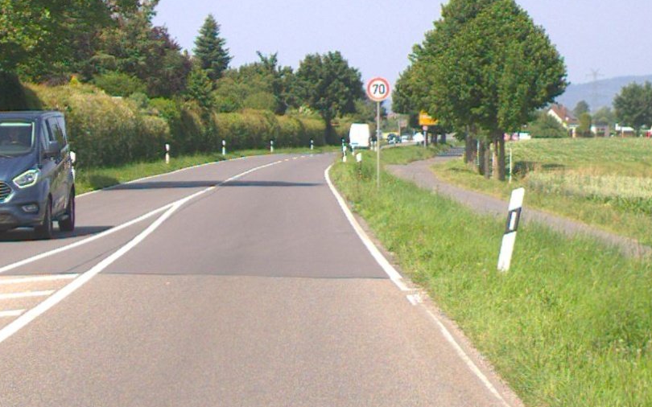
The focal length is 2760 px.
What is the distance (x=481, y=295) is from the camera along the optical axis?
79.3 feet

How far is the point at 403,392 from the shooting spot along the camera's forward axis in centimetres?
1637

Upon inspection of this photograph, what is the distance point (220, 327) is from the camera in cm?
2158

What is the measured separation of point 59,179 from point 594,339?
81.0 ft

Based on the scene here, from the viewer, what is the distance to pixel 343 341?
20.3m

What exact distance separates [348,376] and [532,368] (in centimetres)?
122

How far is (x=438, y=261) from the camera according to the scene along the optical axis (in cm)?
3128

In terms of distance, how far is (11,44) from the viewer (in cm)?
7950

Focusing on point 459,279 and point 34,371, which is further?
point 459,279

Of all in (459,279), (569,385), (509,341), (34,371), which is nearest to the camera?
(569,385)

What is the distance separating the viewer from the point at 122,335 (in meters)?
20.6

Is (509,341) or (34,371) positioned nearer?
(34,371)

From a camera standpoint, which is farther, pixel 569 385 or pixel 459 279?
pixel 459 279

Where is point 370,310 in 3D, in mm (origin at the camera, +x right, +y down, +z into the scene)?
(381, 920, 23748)

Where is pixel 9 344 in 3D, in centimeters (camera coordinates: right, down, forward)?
(-226, 100, 1965)

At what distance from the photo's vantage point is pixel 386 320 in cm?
2257

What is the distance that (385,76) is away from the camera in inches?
2740

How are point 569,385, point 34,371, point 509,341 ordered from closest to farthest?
point 569,385 < point 34,371 < point 509,341

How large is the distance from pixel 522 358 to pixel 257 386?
2.49m

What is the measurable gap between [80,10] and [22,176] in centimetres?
3615

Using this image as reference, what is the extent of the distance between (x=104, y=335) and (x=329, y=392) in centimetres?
456

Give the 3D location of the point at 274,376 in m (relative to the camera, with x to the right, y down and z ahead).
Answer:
(-0.32, 1.08, 17.28)

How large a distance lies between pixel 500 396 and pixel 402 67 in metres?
53.6
